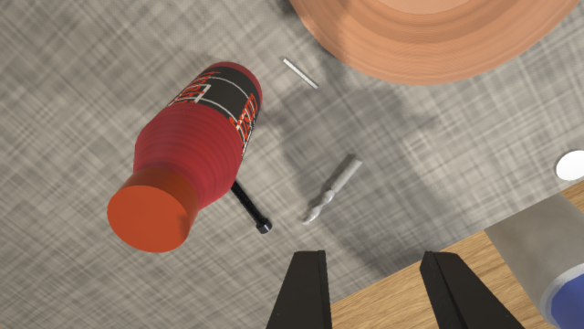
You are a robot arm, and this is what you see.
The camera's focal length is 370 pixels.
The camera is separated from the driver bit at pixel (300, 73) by 25.5 centimeters.
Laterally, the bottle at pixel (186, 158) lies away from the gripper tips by 6.2 centimeters left.
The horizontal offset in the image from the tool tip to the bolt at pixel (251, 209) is 5.3 centimeters left.
